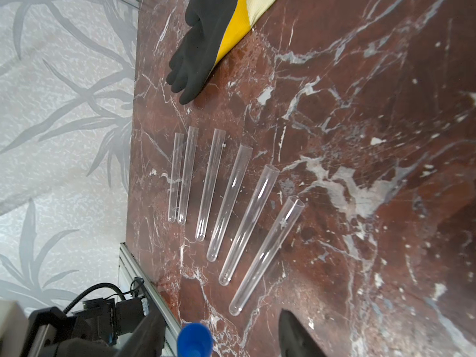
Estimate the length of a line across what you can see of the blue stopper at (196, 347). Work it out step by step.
Real size ~ 1.4 cm
Edges: (177, 347), (212, 347)
Size in pixels = 212 - 177 = 35 px
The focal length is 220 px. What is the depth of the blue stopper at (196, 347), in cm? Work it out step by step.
Distance from the camera = focal length * real size / size in pixels = 220 * 1.4 / 35 = 8.8 cm
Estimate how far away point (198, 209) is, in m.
0.333
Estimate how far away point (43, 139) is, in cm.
60.0
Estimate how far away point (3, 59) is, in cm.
53.5
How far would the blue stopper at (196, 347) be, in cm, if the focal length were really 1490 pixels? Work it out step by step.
Distance from the camera = focal length * real size / size in pixels = 1490 * 1.4 / 35 = 59.6 cm
